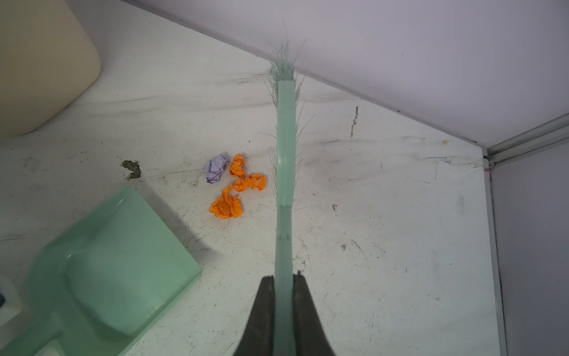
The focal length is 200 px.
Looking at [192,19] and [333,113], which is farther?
[192,19]

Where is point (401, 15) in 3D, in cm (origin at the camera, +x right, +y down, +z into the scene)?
(18.0, -21.8, 29.8)

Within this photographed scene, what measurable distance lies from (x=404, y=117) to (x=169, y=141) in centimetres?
43.8

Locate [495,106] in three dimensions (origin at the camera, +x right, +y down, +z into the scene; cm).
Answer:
(39.3, -11.2, 36.6)

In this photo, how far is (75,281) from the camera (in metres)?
0.232

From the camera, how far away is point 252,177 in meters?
0.304

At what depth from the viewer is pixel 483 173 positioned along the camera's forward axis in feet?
1.285

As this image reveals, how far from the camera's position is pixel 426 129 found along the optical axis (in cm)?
40.3

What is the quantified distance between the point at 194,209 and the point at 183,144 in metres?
0.097

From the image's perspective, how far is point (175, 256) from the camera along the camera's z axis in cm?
25.8

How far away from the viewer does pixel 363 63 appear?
1.228 feet

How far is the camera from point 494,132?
0.409 metres

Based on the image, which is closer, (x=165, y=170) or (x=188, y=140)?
(x=165, y=170)

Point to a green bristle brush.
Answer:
(284, 154)

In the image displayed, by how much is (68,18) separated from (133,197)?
0.744 ft

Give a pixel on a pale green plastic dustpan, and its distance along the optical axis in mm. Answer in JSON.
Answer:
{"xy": [123, 262], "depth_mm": 246}

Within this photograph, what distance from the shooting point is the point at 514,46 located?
0.942ft

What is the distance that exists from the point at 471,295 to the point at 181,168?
476mm
